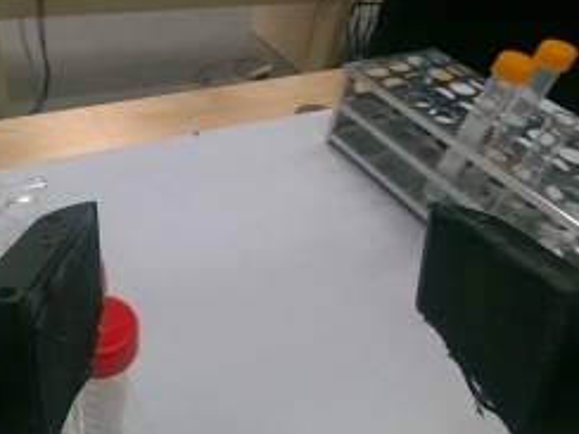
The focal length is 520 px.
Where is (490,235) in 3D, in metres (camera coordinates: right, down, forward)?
(0.032, 0.003, 0.091)

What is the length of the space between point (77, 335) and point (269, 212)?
0.298 metres

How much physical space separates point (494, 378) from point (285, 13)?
214.5 centimetres

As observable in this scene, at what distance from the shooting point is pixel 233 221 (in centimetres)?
36.1

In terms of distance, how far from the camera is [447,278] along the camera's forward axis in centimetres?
10.1

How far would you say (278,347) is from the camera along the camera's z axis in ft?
0.955

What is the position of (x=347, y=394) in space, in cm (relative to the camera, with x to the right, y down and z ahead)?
(3.0, 9.4, 27.8)

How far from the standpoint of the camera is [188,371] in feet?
0.874

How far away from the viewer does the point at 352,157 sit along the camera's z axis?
0.440 metres

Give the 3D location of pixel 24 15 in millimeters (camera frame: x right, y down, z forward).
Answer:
(-715, -550, 1313)

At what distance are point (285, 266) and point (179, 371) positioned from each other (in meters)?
0.104

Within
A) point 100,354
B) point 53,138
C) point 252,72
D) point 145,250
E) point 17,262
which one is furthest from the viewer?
point 252,72

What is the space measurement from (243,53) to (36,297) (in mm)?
2260

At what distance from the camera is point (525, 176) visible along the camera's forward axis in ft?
1.102

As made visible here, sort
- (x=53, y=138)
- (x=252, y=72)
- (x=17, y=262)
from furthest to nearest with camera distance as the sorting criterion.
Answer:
(x=252, y=72) > (x=53, y=138) > (x=17, y=262)

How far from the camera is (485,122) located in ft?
1.146

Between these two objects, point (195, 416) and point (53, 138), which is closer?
point (195, 416)

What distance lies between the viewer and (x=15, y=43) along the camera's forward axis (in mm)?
1691

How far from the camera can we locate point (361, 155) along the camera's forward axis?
0.432 m

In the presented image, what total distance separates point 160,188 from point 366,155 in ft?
0.553

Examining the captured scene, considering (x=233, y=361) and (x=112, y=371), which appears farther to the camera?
(x=233, y=361)

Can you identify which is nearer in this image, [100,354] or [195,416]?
[100,354]

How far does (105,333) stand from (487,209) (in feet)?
0.939
